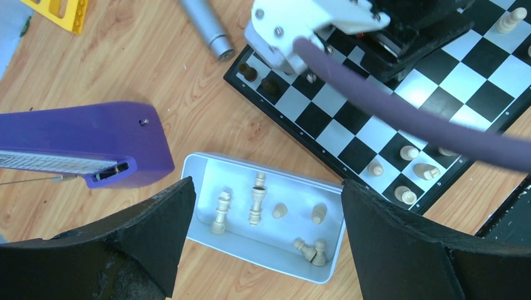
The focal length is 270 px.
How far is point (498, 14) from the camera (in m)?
0.27
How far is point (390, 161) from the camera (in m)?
0.30
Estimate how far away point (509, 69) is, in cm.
26.9
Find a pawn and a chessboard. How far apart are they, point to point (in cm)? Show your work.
Pawn: pixel (309, 251), depth ~ 32.2 cm
Chessboard: pixel (467, 84), depth ~ 27.8 cm
Difference across the image ~ 24.7 cm
Depth difference = 32.2 - 27.8 = 4.4 cm
Distance = sqrt(difference across the image**2 + depth difference**2) = sqrt(24.7**2 + 4.4**2) = 25.1 cm
